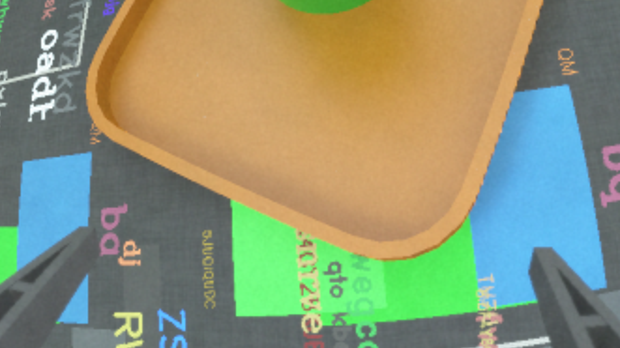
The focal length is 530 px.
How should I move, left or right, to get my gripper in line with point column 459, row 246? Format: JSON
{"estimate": "right"}
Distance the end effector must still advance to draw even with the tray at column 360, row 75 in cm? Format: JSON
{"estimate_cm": 10.0}
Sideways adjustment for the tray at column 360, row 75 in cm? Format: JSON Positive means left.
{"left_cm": -0.5}
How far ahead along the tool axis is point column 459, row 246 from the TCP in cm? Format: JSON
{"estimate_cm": 6.3}
